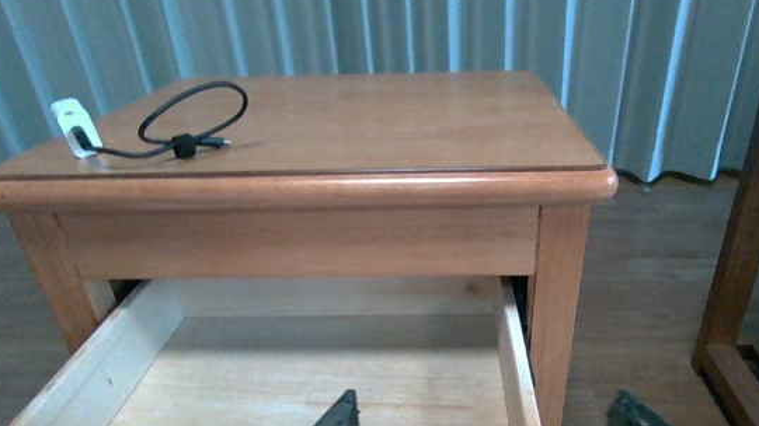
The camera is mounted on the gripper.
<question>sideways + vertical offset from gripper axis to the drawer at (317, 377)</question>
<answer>It's 10.9 centimetres left and 25.8 centimetres down in the gripper's frame.</answer>
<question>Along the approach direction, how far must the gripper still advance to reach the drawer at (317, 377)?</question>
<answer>31.3 centimetres.</answer>
